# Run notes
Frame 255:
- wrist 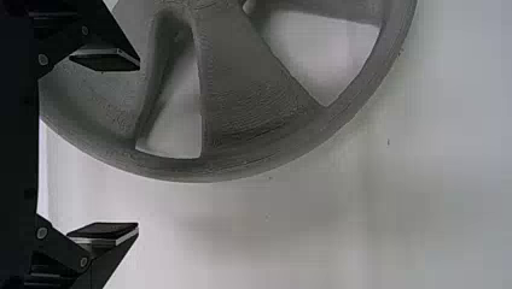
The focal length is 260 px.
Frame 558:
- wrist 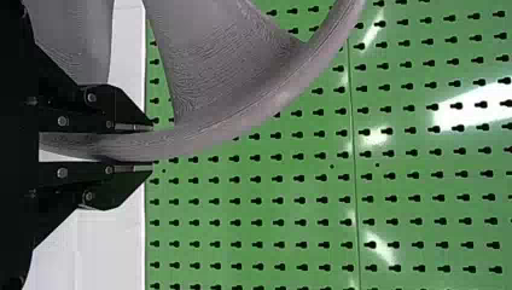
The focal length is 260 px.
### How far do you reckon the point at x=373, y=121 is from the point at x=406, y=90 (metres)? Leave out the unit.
0.100

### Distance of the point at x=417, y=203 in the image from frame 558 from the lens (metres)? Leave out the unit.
0.557

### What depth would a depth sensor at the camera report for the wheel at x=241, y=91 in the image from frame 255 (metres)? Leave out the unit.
0.191

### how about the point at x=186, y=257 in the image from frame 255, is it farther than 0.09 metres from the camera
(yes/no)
Yes

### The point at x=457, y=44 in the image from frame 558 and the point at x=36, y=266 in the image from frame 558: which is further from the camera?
point at x=457, y=44 in the image from frame 558

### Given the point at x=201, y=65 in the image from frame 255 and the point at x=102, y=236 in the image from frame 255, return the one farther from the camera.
point at x=201, y=65 in the image from frame 255

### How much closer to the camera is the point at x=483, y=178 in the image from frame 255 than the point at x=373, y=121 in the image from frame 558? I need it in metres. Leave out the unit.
0.388

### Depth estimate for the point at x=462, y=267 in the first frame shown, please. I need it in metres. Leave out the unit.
0.189

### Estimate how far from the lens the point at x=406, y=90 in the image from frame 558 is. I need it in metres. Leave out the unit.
0.576

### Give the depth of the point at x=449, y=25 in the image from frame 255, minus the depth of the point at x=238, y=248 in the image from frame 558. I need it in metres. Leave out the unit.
-0.393

